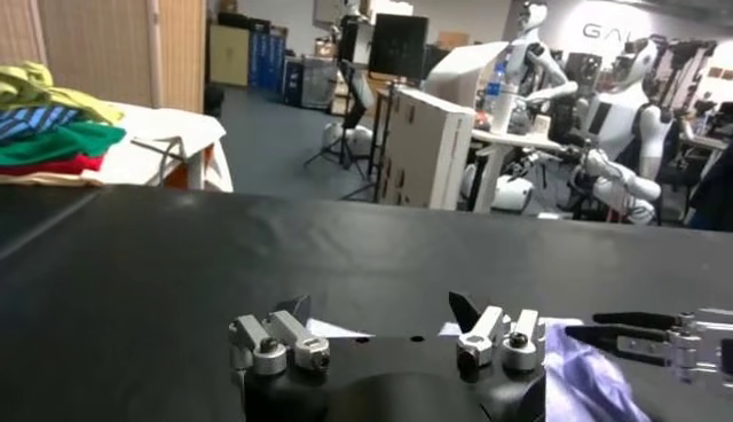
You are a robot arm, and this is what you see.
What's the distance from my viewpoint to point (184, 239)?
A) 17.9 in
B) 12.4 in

A

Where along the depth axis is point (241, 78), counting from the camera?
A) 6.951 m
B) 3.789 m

A

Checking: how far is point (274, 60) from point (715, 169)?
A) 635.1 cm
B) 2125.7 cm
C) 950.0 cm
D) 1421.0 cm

A

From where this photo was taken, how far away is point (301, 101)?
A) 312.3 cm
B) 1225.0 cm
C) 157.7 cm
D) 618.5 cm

D

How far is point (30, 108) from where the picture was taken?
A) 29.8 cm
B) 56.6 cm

B

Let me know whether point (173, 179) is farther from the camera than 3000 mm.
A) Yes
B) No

B

